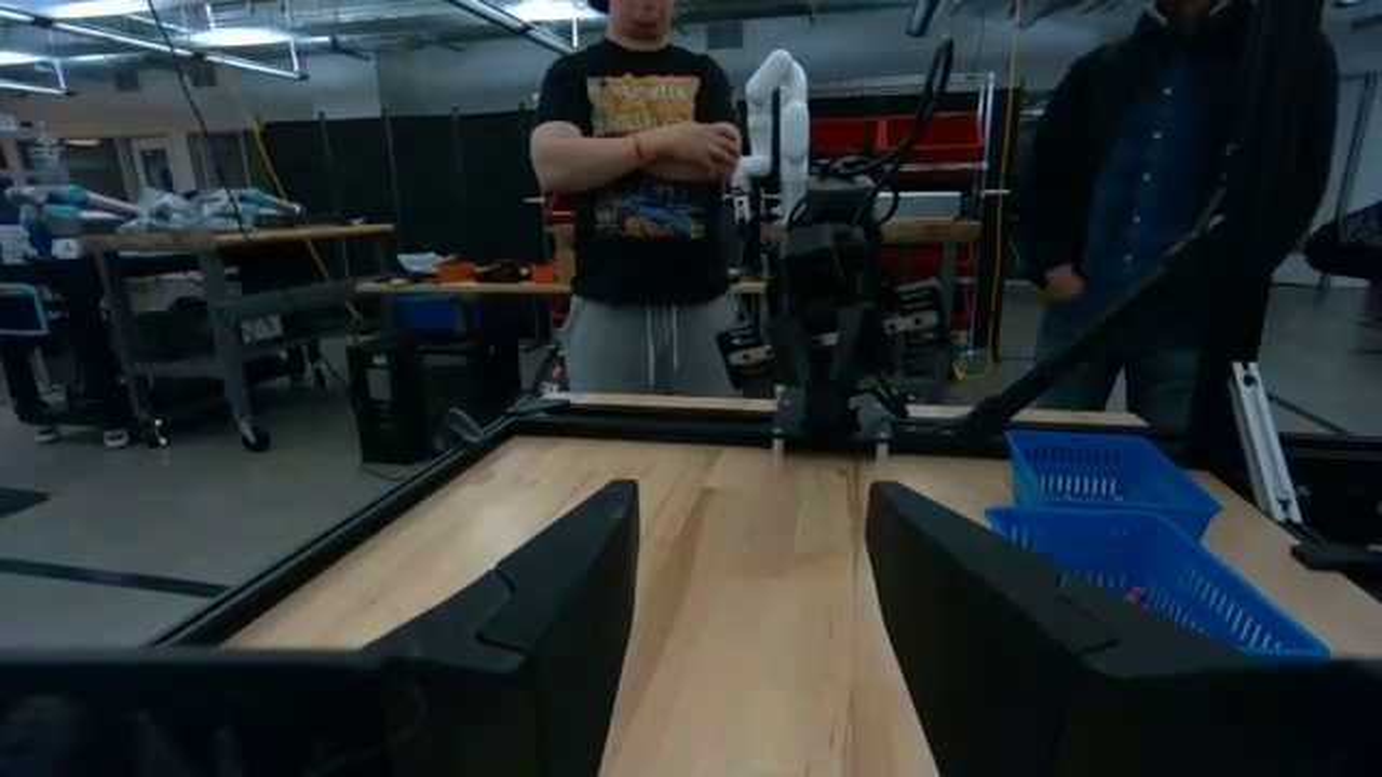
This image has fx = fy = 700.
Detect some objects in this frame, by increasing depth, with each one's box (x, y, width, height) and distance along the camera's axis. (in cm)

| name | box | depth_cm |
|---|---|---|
| blue plastic basket | [987, 507, 341, 151] | 42.1 |
| wooden workbench | [231, 438, 1151, 339] | 42.2 |
| blue plastic basket | [1006, 432, 216, 110] | 60.2 |
| wooden workbench | [80, 224, 315, 31] | 296.3 |
| orange object | [436, 261, 39, 24] | 303.5 |
| blue plastic basket | [389, 294, 71, 38] | 336.9 |

